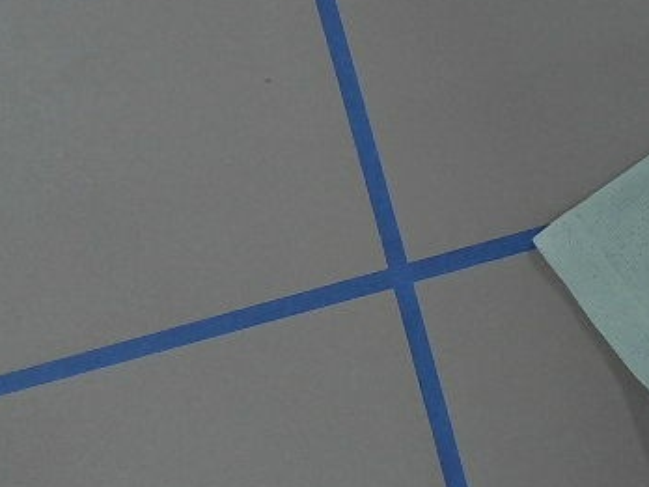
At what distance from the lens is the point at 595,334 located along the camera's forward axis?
0.415m

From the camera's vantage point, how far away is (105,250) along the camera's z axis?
0.451 metres

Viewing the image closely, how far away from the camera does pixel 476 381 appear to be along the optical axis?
0.421 meters

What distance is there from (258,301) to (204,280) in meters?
0.029

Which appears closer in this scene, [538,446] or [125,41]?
[538,446]

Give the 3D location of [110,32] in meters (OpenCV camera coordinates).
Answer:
(-0.109, -0.108, 0.458)

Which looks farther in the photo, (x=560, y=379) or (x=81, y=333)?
(x=81, y=333)

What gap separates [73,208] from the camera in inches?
17.90

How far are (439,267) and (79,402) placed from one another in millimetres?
189

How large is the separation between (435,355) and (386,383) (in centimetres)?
2.7

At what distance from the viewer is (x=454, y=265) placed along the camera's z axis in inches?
16.78

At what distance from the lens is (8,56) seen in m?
0.465

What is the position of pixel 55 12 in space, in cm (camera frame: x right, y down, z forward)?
(-13.8, -11.9, 46.3)

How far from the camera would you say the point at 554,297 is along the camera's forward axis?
41.8cm

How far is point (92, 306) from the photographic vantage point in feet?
1.476

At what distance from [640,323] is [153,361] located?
9.45 inches

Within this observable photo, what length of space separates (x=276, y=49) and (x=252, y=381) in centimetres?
16.7

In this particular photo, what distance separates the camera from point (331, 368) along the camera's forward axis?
1.416 feet

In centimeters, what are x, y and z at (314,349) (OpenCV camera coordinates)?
(-0.5, 5.2, 43.3)

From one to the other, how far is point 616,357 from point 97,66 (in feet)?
0.982
